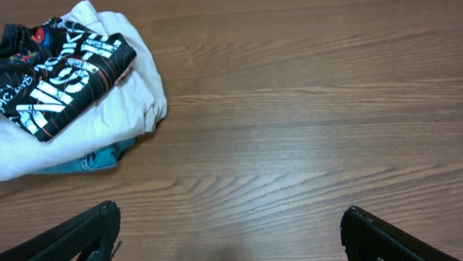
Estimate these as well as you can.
Compared with the fingertips, the garment at x=123, y=116 sits off to the side by 0.16 meters to the left.
Along where the gripper points, the separation between its tips and the garment at x=123, y=116 is 0.26 meters.
